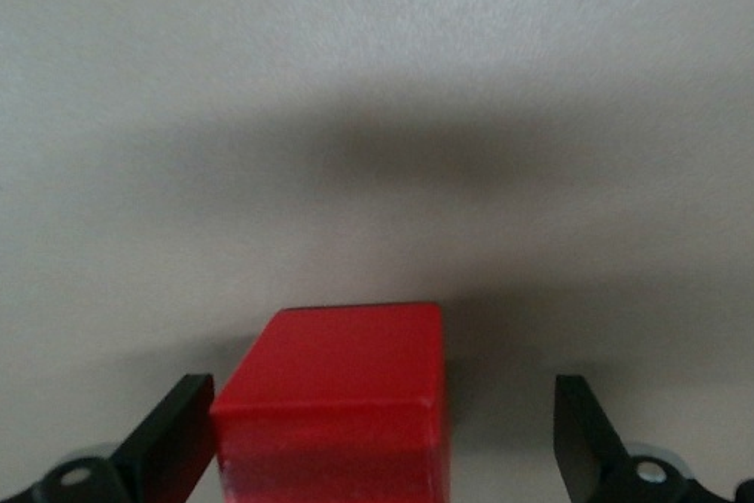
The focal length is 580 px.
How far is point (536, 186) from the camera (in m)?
0.159
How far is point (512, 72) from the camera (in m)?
0.153
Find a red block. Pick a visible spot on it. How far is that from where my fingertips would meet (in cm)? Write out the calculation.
Where the fingertips would meet: pixel (386, 388), depth: about 16.4 cm
Red block: pixel (326, 415), depth: about 12.5 cm
Forward = object depth - fingertip depth = 12.5 - 16.4 = -3.9 cm
Right of the fingertips: about -1.1 cm
Down from the fingertips: about -0.9 cm
Distance = sqrt(forward^2 + right^2 + down^2) = sqrt((-3.9)^2 + (-1.1)^2 + (-0.9)^2) = 4.2 cm
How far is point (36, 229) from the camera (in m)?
0.168
